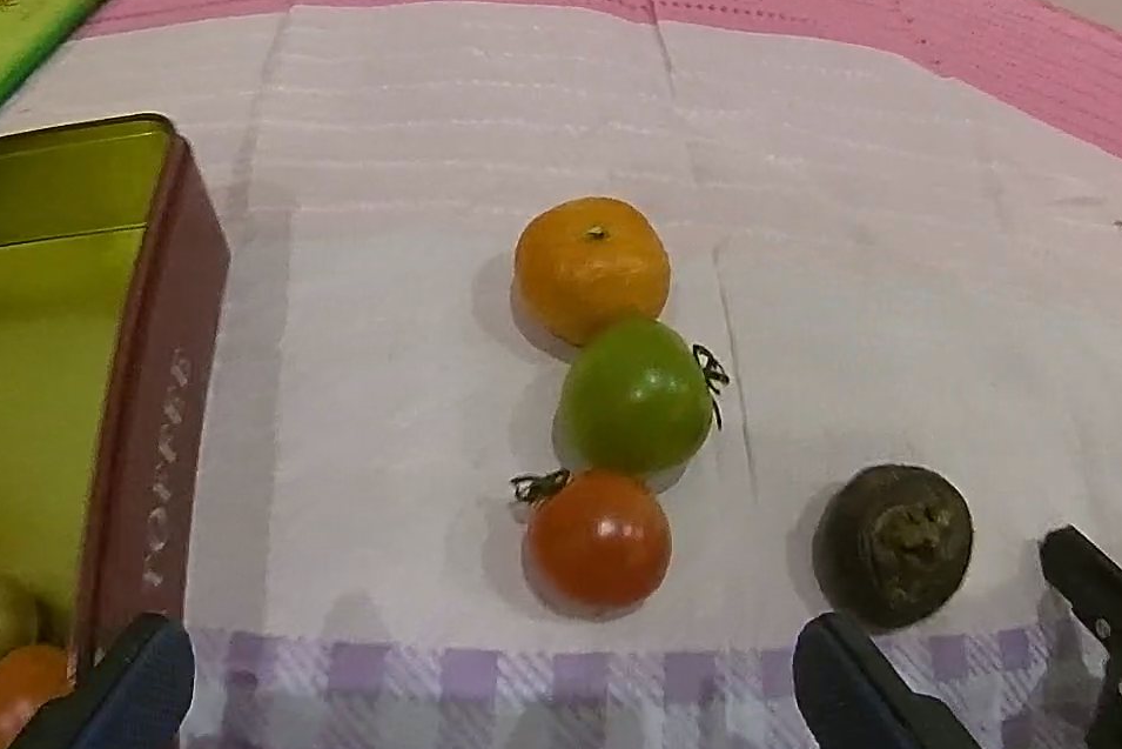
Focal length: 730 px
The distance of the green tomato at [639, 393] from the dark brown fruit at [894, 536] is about 0.07 m.
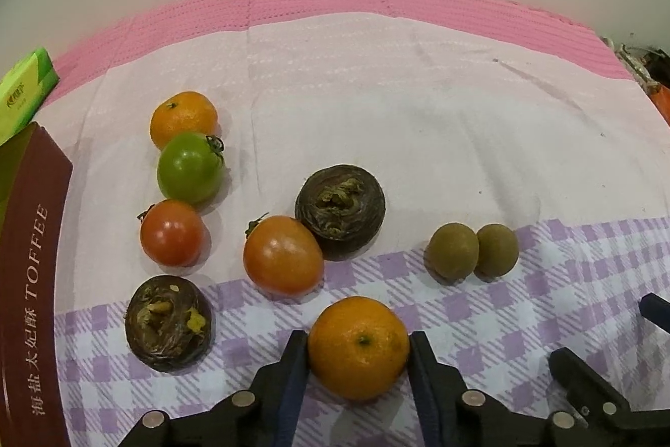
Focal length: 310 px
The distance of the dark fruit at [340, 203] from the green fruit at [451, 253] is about 0.05 m.
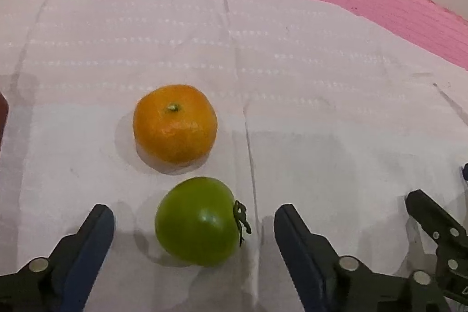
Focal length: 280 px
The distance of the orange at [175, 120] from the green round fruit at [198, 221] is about 0.04 m.
